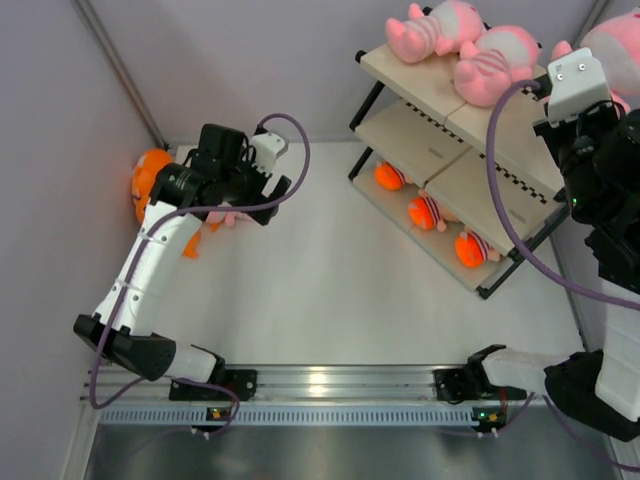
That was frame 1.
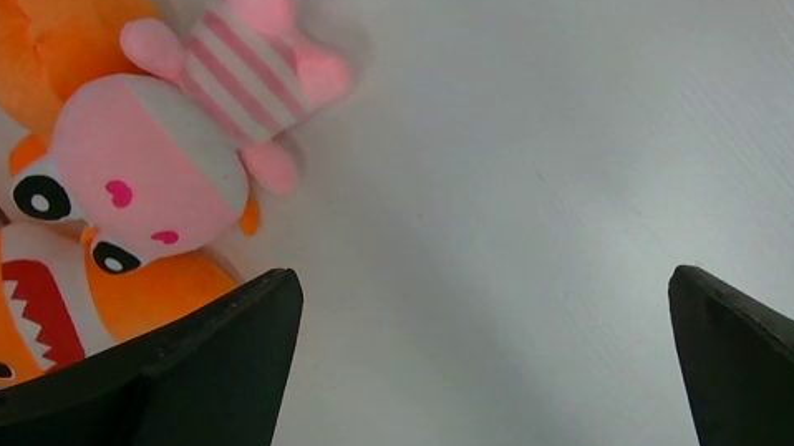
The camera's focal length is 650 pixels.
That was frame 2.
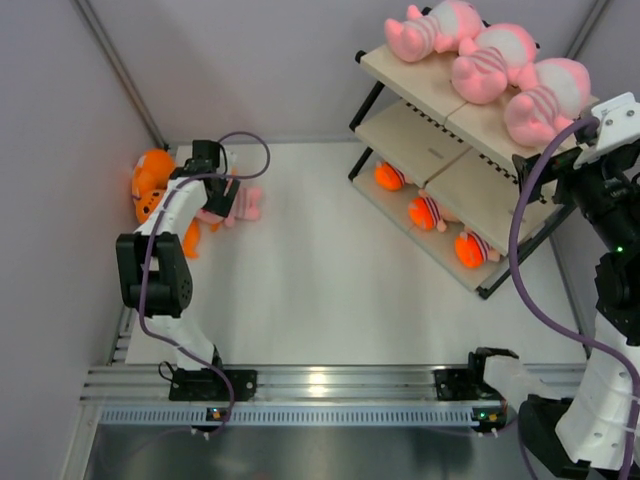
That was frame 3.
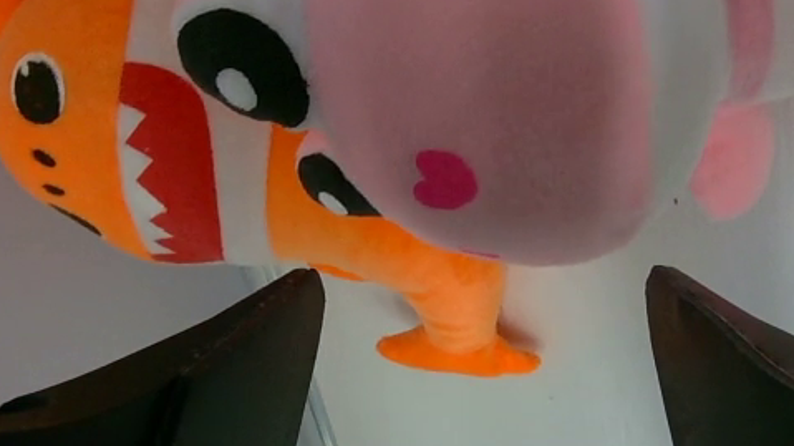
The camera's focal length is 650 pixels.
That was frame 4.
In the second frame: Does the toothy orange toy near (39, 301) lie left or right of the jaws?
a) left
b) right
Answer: a
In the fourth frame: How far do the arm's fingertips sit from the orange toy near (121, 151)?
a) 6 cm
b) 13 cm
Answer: b
